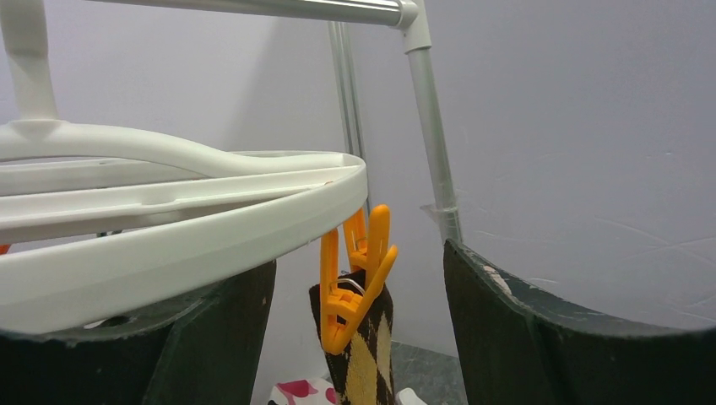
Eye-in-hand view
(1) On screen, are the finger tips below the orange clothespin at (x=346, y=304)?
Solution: No.
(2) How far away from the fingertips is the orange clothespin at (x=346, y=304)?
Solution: The orange clothespin at (x=346, y=304) is 32 millimeters away.
